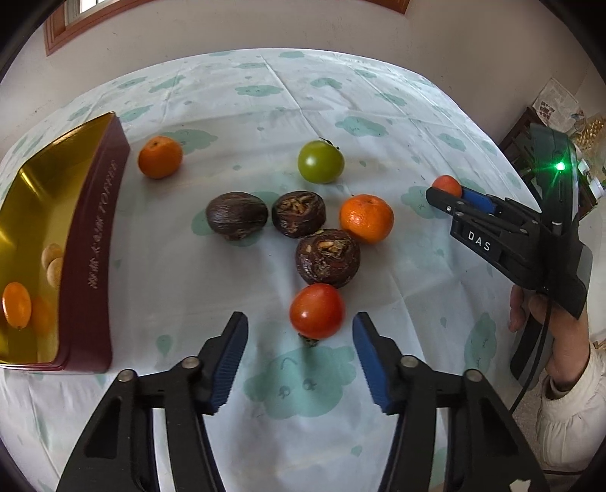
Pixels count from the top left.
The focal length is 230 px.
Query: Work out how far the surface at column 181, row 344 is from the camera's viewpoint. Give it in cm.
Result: 12.1
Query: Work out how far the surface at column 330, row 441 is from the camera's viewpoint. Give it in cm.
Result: 10.8
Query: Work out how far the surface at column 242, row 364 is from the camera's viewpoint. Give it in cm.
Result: 12.2
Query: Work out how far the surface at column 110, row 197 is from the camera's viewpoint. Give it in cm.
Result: 14.3
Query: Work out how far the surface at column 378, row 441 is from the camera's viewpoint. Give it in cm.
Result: 11.0
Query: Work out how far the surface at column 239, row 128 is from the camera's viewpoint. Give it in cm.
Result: 21.4
